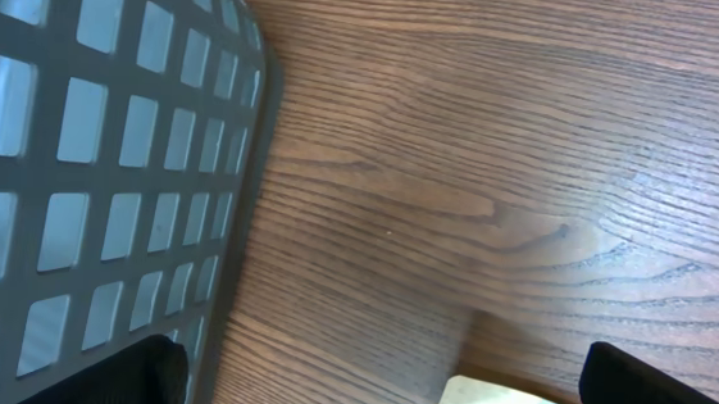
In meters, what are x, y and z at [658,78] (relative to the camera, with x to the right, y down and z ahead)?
(0.151, -0.062, 0.203)

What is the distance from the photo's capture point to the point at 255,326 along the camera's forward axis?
28.0 cm

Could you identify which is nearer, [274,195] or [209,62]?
[209,62]

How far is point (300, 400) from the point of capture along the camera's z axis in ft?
0.881

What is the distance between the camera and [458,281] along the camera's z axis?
0.235m

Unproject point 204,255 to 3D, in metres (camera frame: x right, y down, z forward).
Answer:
(-0.081, 0.028, 0.222)

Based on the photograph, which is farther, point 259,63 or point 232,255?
point 232,255

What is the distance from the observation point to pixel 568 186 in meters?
0.216

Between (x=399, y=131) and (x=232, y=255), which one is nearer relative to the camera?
(x=399, y=131)

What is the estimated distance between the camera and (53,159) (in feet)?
0.424

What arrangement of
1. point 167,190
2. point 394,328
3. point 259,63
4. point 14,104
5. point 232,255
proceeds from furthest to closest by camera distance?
1. point 232,255
2. point 394,328
3. point 259,63
4. point 167,190
5. point 14,104

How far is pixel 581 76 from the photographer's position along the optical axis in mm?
215

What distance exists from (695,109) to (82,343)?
0.289 meters

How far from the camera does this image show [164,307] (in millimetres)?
199

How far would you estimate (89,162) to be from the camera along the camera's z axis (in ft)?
0.460

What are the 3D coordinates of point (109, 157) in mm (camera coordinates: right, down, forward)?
(-86, -15, 148)

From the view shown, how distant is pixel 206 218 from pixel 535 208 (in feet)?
0.566

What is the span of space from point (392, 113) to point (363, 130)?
21 millimetres

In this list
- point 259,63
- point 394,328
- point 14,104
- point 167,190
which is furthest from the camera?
point 394,328

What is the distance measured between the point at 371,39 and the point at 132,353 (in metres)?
0.222

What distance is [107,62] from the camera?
0.452ft

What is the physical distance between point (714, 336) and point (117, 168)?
0.900 feet

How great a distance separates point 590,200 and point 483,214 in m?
0.055
